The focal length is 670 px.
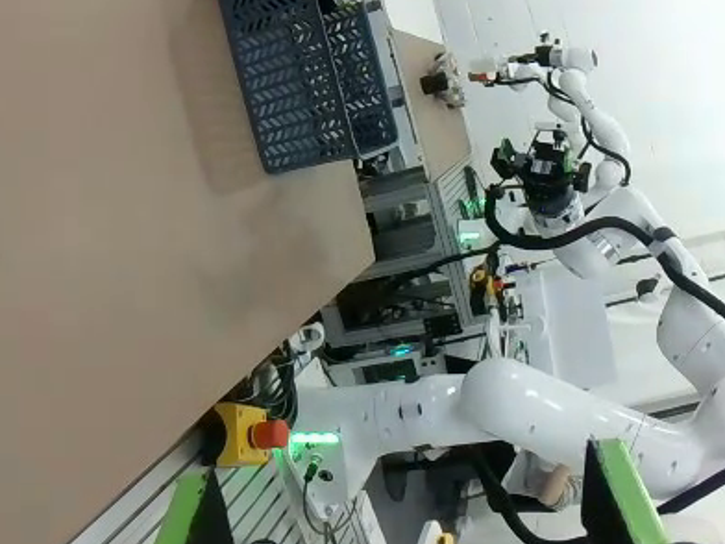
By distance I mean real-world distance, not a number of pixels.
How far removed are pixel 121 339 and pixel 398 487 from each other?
11.427 feet

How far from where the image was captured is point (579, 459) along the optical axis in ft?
2.85

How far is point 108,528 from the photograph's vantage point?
62.9 cm

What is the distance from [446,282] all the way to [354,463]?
1.98 m

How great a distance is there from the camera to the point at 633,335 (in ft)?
12.27

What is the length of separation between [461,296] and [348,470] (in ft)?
6.01

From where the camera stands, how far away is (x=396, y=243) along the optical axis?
2950 millimetres

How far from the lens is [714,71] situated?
3436 mm

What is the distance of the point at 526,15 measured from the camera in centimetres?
374.0

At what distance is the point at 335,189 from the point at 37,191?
62.9 centimetres

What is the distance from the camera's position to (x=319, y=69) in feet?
2.50

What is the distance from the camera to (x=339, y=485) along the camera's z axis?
102.1 cm

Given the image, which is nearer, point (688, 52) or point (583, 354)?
point (583, 354)

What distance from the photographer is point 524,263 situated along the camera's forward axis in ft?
10.20

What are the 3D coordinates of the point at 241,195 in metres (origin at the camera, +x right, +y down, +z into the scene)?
(-0.139, -0.087, 0.757)

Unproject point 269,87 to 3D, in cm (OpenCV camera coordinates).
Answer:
(-11.4, -22.3, 78.9)

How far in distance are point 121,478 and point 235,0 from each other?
1.845ft

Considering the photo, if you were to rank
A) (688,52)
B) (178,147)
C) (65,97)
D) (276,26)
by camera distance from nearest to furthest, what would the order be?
(65,97) → (178,147) → (276,26) → (688,52)

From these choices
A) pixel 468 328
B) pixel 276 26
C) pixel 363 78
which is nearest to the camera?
pixel 276 26

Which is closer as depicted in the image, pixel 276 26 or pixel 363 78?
pixel 276 26

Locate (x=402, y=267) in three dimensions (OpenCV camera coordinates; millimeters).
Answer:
(163, -19, 2753)

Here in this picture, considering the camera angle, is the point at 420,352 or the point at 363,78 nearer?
the point at 363,78

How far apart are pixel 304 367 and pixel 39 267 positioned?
697 mm
